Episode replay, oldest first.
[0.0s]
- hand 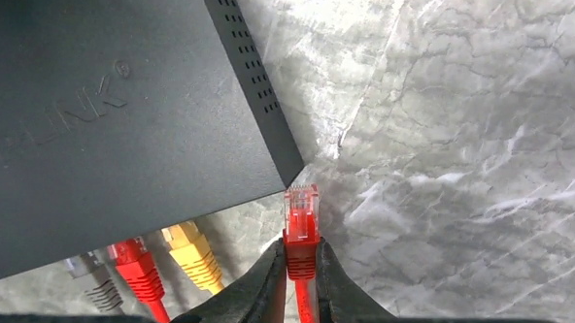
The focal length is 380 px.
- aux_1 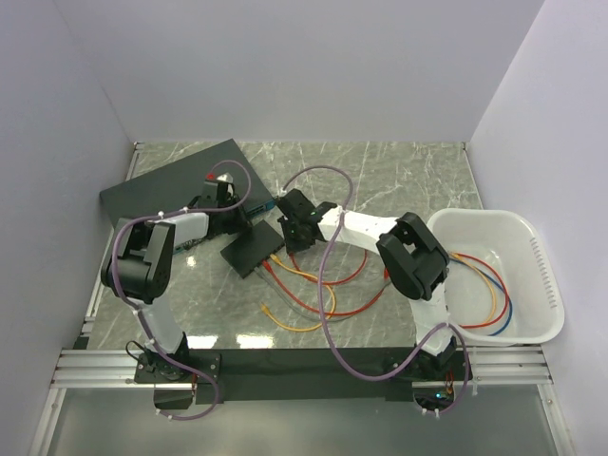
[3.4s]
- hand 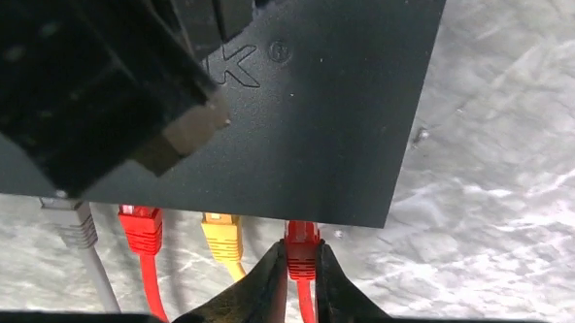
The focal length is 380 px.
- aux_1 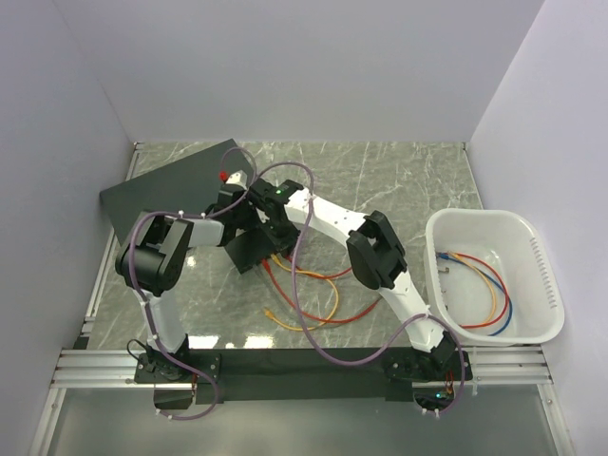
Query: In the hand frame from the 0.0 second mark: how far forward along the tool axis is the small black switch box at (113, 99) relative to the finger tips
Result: In the gripper's forward direction, the gap from the tips to the small black switch box at (113, 99) measures 2.4 cm.
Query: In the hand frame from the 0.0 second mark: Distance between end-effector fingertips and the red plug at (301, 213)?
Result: Distance from the fingertips to the red plug at (301, 213): 1.5 cm.
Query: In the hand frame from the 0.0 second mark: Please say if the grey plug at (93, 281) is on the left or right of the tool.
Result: The grey plug at (93, 281) is positioned to the gripper's left.
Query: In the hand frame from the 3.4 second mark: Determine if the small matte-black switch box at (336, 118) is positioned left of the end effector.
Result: Nope
